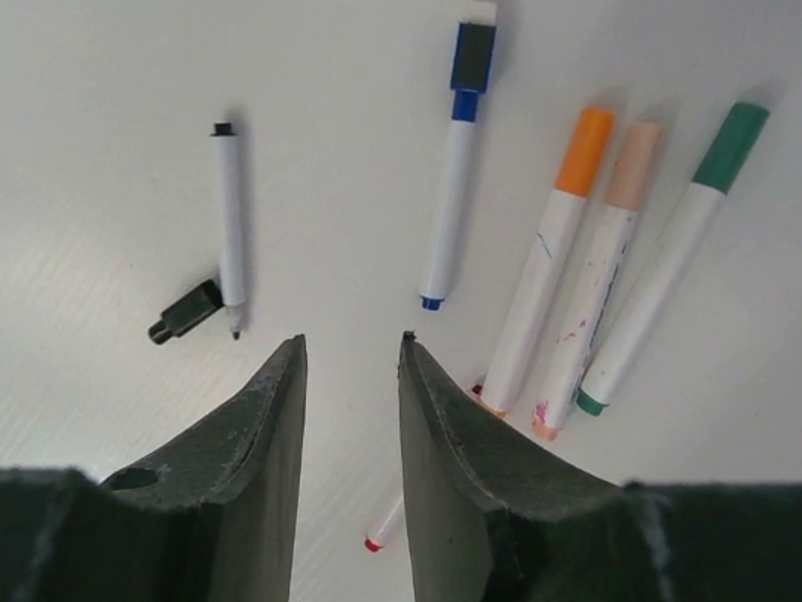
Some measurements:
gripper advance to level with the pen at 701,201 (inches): 3.2
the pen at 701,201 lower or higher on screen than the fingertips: higher
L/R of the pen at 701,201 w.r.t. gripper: right
